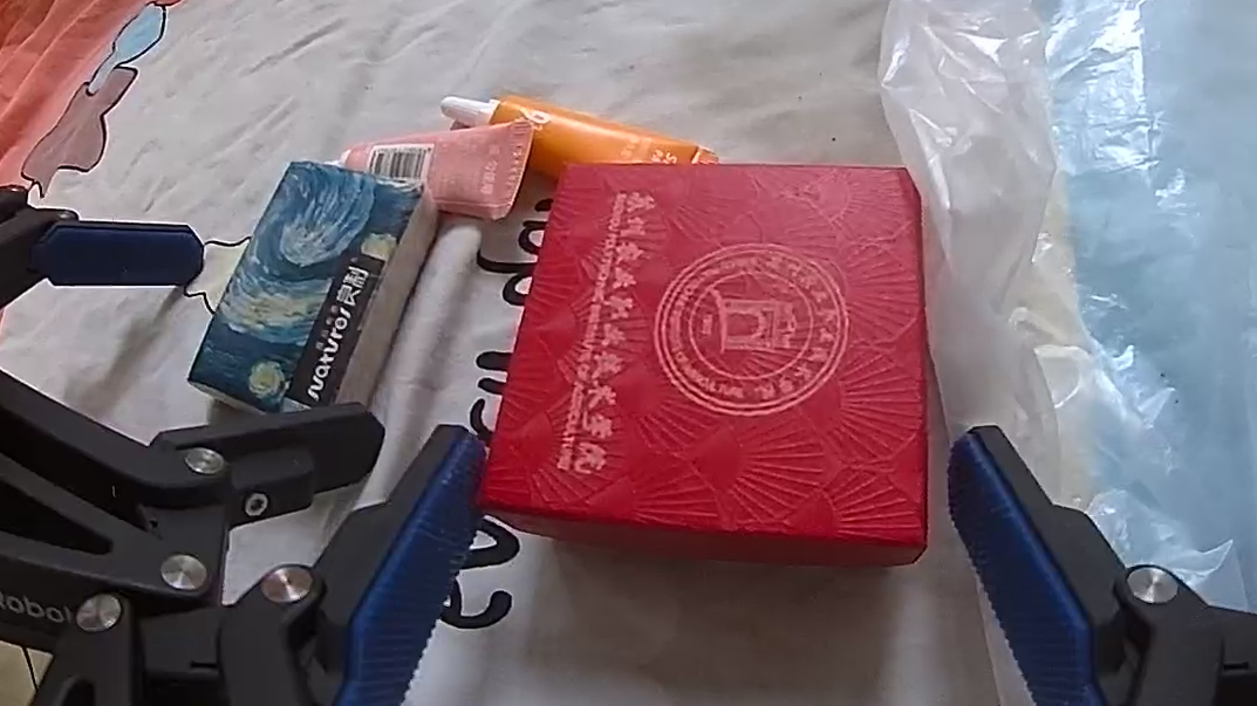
If objects are stored in an array ordered by image column, with index 0 at the left, which gets index 0: the blue swirl-patterned pack or the orange squeeze tube at column 596, row 142? Answer in JSON.

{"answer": "the blue swirl-patterned pack"}

If the camera turned toward the blue swirl-patterned pack and badly overshot, from which edge of the view would the blue swirl-patterned pack leave, right or left? Answer in JSON.

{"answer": "right"}

If the picture were flipped upside down, would the blue swirl-patterned pack be below the pink squeeze tube at column 468, row 165? Answer in JSON.

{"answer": "no"}

